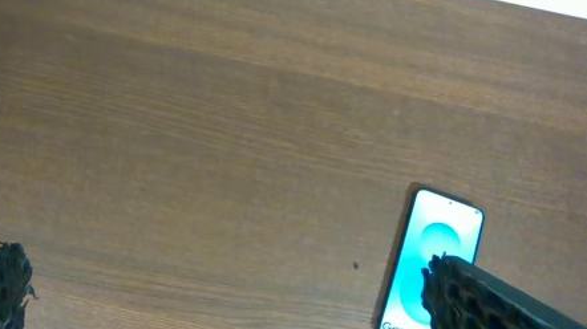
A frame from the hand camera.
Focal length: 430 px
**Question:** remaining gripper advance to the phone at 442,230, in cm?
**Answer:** approx. 28.5 cm

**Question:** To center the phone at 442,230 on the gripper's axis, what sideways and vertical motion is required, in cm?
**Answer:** right: 21.8 cm; down: 22.8 cm

